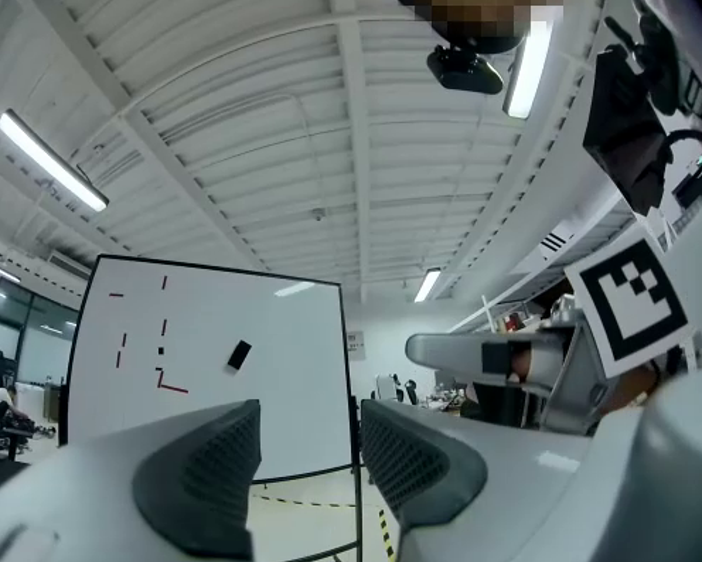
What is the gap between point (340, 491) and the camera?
1.671 meters

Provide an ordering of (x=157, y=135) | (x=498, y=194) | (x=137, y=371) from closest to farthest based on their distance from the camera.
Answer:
(x=137, y=371)
(x=157, y=135)
(x=498, y=194)

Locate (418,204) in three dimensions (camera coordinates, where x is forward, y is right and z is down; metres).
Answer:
(2.394, 0.776, -0.870)

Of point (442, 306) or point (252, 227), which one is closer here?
point (252, 227)

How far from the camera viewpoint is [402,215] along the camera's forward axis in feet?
8.363

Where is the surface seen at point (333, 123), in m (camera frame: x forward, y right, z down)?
(1.464, -0.096, -1.215)

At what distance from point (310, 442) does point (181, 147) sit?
7.320 ft

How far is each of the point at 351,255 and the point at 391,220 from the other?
2.839 feet

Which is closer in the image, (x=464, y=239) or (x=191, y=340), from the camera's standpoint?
(x=191, y=340)

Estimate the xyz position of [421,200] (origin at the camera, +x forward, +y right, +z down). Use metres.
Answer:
(2.339, 0.794, -0.901)

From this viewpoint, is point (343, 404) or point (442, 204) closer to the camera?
point (343, 404)

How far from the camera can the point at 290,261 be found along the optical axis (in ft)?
10.381

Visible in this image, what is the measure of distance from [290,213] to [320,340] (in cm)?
175.4

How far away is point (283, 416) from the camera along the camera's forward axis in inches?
28.32

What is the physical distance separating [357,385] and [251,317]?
12.112 ft

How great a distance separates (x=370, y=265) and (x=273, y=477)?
3.198 metres

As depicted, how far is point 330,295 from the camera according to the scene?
109.5 centimetres

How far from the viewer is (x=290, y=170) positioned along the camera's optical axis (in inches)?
70.06

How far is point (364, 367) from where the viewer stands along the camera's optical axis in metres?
4.088

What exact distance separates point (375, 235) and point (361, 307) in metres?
2.102

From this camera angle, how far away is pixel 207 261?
8.927ft

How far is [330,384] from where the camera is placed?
885 millimetres

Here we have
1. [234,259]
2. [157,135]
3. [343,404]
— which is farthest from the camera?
[234,259]
